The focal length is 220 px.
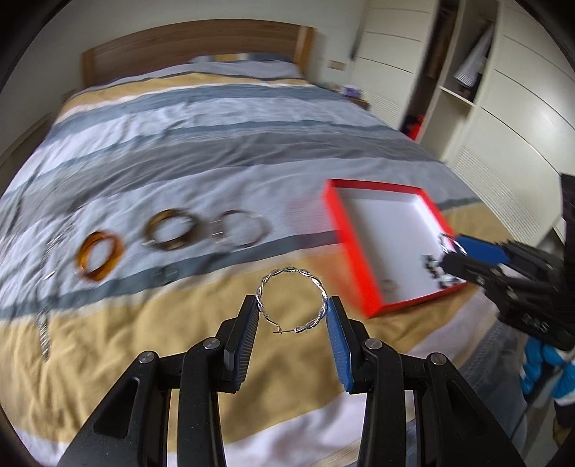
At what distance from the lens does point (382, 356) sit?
2.71 inches

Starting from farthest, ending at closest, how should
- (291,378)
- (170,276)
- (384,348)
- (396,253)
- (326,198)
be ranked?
(326,198) > (396,253) > (170,276) > (291,378) > (384,348)

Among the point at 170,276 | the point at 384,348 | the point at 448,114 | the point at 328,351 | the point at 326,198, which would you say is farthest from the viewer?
the point at 448,114

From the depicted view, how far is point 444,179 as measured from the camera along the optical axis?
0.519 metres

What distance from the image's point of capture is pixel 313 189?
366 millimetres

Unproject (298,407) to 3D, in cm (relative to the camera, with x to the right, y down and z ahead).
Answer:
(0.5, 14.3, 15.7)

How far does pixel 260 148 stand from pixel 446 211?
1.408ft

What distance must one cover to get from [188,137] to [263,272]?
16.37 inches

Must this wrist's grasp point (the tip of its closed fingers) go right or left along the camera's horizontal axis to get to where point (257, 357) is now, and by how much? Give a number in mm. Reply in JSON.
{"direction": "left", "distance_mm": 31}

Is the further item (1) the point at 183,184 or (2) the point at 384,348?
(1) the point at 183,184

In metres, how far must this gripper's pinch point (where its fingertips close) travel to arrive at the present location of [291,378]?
0.094

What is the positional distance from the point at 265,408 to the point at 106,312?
195 mm

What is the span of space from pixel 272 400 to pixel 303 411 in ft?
0.099

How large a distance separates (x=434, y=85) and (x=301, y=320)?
74.17 inches

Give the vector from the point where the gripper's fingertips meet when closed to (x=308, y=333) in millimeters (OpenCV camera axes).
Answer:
(16, 52, 75)

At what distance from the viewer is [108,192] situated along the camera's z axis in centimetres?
28.5

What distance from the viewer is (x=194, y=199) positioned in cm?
30.4

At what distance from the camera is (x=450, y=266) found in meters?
0.140

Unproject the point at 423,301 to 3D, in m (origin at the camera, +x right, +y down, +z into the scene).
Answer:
(0.164, 0.071, 0.237)

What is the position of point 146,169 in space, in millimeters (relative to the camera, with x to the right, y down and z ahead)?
(-277, -143, 337)

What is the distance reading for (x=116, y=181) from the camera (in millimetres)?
306

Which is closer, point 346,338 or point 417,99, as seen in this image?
point 346,338

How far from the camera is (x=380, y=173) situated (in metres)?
0.442

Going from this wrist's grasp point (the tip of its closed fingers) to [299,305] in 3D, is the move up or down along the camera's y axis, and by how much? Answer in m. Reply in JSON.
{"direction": "down", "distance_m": 0.028}

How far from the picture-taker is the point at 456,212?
1.339 ft

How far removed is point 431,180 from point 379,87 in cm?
150.6
